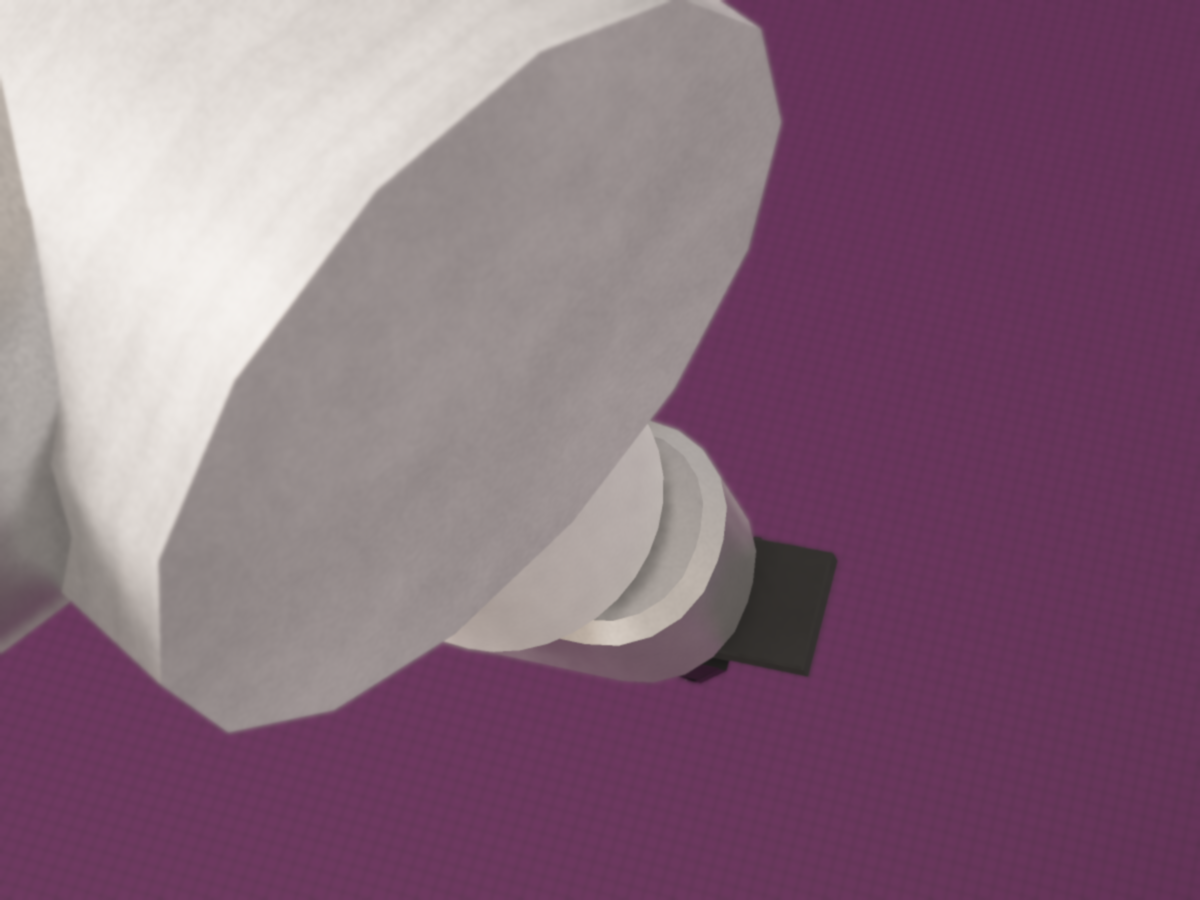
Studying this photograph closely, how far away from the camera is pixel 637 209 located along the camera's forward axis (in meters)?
0.270

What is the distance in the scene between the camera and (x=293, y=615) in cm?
26.6

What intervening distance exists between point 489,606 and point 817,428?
1277mm

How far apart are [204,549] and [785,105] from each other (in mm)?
1582

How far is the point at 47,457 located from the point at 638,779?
129.7 centimetres

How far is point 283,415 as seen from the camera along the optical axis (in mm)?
235

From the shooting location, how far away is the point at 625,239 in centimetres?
27.2

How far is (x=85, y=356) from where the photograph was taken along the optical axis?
23.4 cm

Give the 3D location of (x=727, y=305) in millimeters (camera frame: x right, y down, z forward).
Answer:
(92, -104, 1698)

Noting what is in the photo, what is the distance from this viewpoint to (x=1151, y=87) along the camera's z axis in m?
1.791

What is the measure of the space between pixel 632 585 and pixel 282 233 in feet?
0.621

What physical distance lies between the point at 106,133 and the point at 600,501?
15.7 centimetres

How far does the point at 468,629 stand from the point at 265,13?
17.5cm

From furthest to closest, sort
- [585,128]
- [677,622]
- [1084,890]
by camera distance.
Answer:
1. [1084,890]
2. [677,622]
3. [585,128]

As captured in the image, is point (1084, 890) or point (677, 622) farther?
point (1084, 890)

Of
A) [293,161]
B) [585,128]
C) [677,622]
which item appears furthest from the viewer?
[677,622]

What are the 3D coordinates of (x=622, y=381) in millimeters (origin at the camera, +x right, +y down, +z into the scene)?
(3, -9, 298)

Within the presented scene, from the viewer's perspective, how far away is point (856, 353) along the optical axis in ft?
5.498

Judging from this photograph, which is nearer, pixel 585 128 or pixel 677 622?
pixel 585 128

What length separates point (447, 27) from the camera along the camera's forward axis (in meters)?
0.231

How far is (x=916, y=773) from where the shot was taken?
1.515 metres

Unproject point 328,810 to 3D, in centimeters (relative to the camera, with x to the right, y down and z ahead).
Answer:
(-17.4, 23.1, 150.9)
